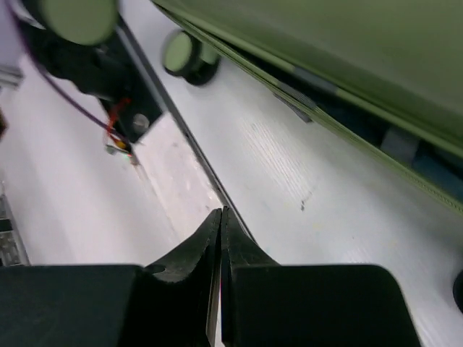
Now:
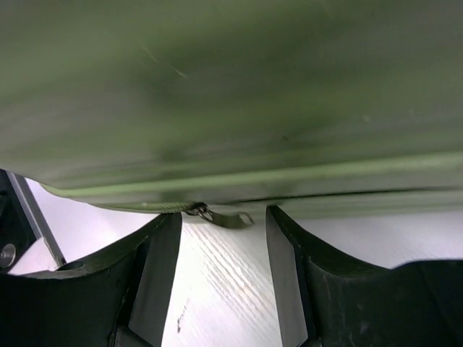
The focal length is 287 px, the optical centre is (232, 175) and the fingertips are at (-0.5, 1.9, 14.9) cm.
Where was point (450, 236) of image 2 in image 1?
out of view
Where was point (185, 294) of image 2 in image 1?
[312, 182]
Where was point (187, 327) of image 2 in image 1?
[310, 209]
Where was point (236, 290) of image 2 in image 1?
[363, 186]
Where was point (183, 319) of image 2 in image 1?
[307, 201]
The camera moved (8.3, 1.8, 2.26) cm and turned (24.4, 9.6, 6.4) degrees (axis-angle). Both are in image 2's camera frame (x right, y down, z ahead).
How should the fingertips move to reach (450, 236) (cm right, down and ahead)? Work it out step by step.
Match in image 1: out of view, so can't triangulate
Estimated depth ≈ 19.4 cm
Right of the camera ≈ 14.9 cm
Down from the camera ≈ 4.2 cm
From the fingertips = (right, down, depth) - fingertips = (14.9, 4.2, 19.4) - (-0.5, 1.9, 14.9) = (15.4, 2.3, 4.5) cm
If I closed now, would that point be between the fingertips? no
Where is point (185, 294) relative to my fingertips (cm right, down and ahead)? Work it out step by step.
Match in image 1: (312, 182)
Lens distortion: small
Corrected for the turn = (312, 182) rotated by (-24.4, -9.6, -6.4) degrees = (274, 304)
Shift in x = 274 - 185 = 89 px
Pixels from centre = 274 - 232 = 42 px
Depth = (focal length · move right - pixels from centre · move ahead) / shift = (287 · 8.3 - 42 · 2.26) / 89 = (2382.1 - 94.92) / 89 = 2287.18 / 89 = 25.7 cm
Right of the camera = (x - centre x) · depth / focal length = (185 - 232) · 25.7 / 287 = -4.2 cm
Down from the camera = (y - centre y) · depth / focal length = (294 - 175) · 25.7 / 287 = 10.7 cm
From the fingertips = (right, down, depth) - fingertips = (-4.2, 10.7, 25.7) - (-0.5, 1.9, 14.9) = (-3.7, 8.8, 10.8) cm
If I closed now, would that point be between the fingertips? no
